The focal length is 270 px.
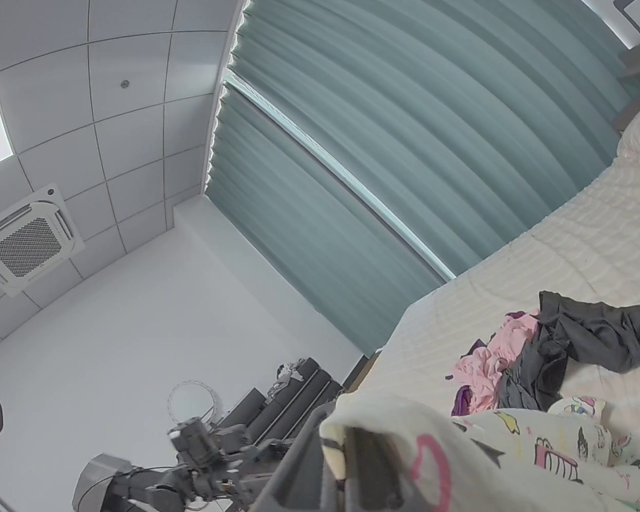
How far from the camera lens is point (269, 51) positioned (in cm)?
175.6

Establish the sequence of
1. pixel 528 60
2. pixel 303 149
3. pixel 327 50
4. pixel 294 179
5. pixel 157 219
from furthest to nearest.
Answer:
pixel 157 219 > pixel 294 179 > pixel 303 149 > pixel 327 50 > pixel 528 60

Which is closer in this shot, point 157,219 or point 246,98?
point 246,98

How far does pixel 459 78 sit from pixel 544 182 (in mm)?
754

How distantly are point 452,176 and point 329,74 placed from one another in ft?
3.479

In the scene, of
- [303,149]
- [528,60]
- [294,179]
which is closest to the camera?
[528,60]

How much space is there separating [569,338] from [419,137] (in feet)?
4.773

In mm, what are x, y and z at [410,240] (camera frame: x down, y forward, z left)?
(-113, 1846, -650)

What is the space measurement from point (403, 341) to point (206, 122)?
2.672m

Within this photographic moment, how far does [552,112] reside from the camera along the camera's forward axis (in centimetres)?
99.8

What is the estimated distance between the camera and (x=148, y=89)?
167.9cm

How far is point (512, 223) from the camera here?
4.617ft

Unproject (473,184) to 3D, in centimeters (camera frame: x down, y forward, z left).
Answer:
(-44.2, 145.8, -93.1)

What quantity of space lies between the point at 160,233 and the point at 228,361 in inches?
72.22

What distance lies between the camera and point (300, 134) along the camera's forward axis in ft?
6.550

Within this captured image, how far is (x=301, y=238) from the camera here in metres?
2.628

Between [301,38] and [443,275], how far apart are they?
1.977m

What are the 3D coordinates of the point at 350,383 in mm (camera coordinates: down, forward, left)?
(1402, 2745, -326)

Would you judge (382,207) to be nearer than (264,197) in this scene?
Yes

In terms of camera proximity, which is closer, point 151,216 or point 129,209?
point 129,209

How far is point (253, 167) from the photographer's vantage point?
8.242 ft

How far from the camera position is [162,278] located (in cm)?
289.2

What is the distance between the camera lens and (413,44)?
123.6cm
